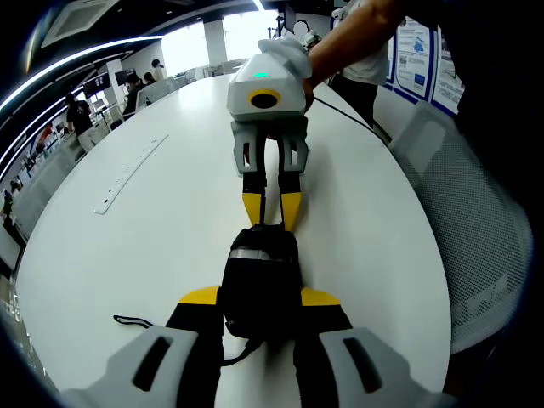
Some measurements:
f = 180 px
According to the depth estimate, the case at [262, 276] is 0.09 m from the camera.
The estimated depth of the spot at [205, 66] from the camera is 3.79 m.
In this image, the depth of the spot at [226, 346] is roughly 0.13 m.
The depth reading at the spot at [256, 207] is 0.19 m.
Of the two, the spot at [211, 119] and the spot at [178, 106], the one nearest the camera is the spot at [211, 119].
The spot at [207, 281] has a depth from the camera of 0.17 m.
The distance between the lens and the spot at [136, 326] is 0.13 m.
